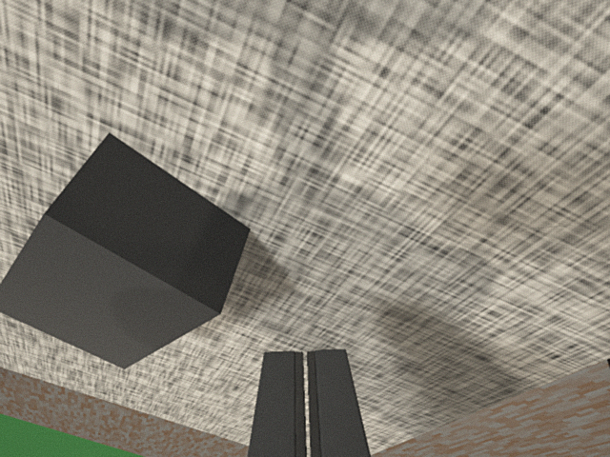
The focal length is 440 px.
- further back: the block at (124, 259) or the point at (372, 353): the point at (372, 353)
- distance camera to the point at (174, 224): 12.0 cm
- the point at (571, 210) vs the point at (477, 53) depth delta: 2.4 cm
- distance the block at (124, 259) to the point at (587, 73): 10.7 cm
- farthest of the point at (587, 73) and the point at (179, 226): the point at (179, 226)
- the point at (162, 210) distance to camera: 11.9 cm
- the point at (162, 210) to the point at (174, 224) dist: 0.5 cm
